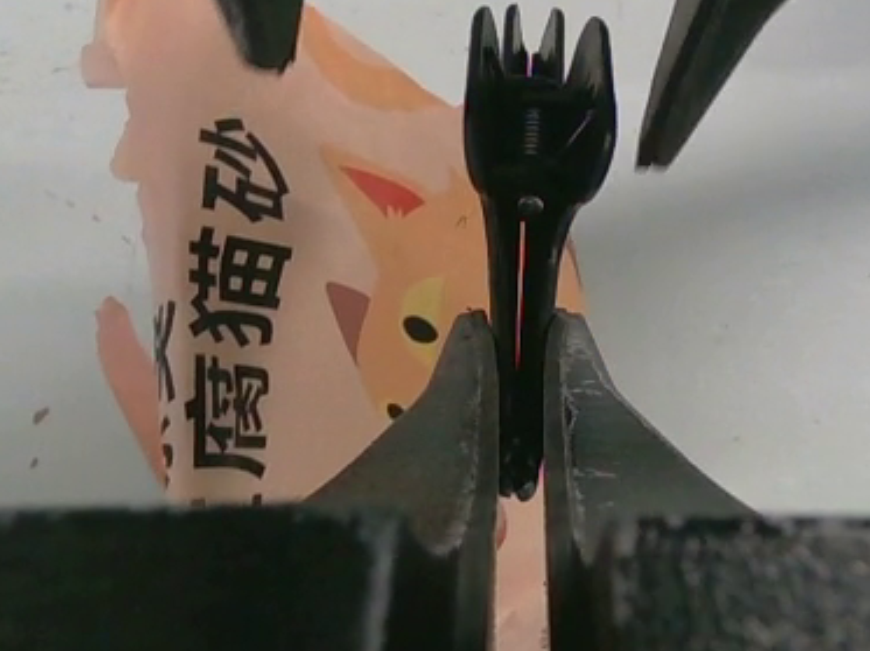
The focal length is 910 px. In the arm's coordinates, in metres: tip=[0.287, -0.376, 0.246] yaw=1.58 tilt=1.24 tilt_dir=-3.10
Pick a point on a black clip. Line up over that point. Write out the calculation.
Black clip: at (542, 122)
Where the gripper would land: (535, 318)
Error right in the picture: about 0.002 m
Error up in the picture: about 0.028 m
Picture right, in the arm's axes = (cos(yaw), sin(yaw)) = (cos(1.58), sin(1.58)) = (-0.009, 1.000)
Picture up, in the arm's axes = (-sin(yaw), cos(yaw)) = (-1.000, -0.009)
Move = error right * picture right + error up * picture up = 0.002 * (-0.009, 1.000) + 0.028 * (-1.000, -0.009) = (-0.028, 0.002) m
New position = tip + move = (0.287, -0.376) + (-0.028, 0.002) = (0.259, -0.374) m
Length of the move = sqrt((-0.028)^2 + 0.002^2) = 0.028 m
Lined up before moving (within 0.02 m)? 0.028 >= 0.02, so no
